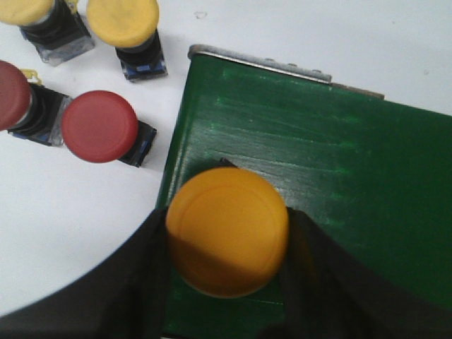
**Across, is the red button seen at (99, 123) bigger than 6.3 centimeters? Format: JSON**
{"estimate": false}

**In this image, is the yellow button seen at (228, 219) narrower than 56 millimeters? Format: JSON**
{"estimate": true}

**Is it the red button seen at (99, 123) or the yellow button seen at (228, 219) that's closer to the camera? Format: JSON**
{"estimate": "yellow button"}

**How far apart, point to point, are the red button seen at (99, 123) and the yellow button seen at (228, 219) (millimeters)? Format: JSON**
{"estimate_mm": 101}

